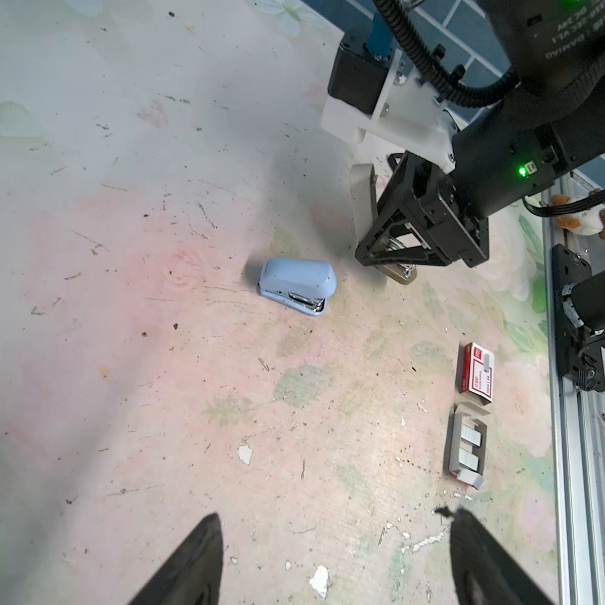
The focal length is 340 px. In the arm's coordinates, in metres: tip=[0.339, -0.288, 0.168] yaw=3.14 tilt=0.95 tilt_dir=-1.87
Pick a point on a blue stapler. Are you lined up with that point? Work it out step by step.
Blue stapler: at (295, 282)
Going straight down, the gripper lands at: (242, 511)
Gap right in the picture ~ 0.019 m
Gap up in the picture ~ 0.148 m
Picture right, in the arm's axes = (cos(yaw), sin(yaw)) = (cos(3.14), sin(3.14)) = (-1.000, 0.002)
Picture up, in the arm's axes = (-sin(yaw), cos(yaw)) = (-0.002, -1.000)
Move = gap right * picture right + gap up * picture up = 0.019 * (-1.000, 0.002) + 0.148 * (-0.002, -1.000) = (-0.019, -0.148) m
Goal = tip + move = (0.339, -0.288) + (-0.019, -0.148) = (0.320, -0.436) m
Length of the move = sqrt((-0.019)**2 + (-0.148)**2) = 0.149 m
Lined up (within 0.02 m)? 0.149 >= 0.02, so no
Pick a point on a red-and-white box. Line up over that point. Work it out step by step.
Red-and-white box: at (477, 360)
Going straight down, the gripper lands at: (242, 511)
Gap right in the picture ~ 0.217 m
Gap up in the picture ~ 0.121 m
Picture right, in the arm's axes = (cos(yaw), sin(yaw)) = (cos(3.14), sin(3.14)) = (-1.000, 0.002)
Picture up, in the arm's axes = (-sin(yaw), cos(yaw)) = (-0.002, -1.000)
Move = gap right * picture right + gap up * picture up = 0.217 * (-1.000, 0.002) + 0.121 * (-0.002, -1.000) = (-0.217, -0.121) m
Goal = tip + move = (0.339, -0.288) + (-0.217, -0.121) = (0.122, -0.409) m
Length of the move = sqrt((-0.217)**2 + (-0.121)**2) = 0.248 m
Lined up before moving (within 0.02 m)? 0.248 >= 0.02, so no
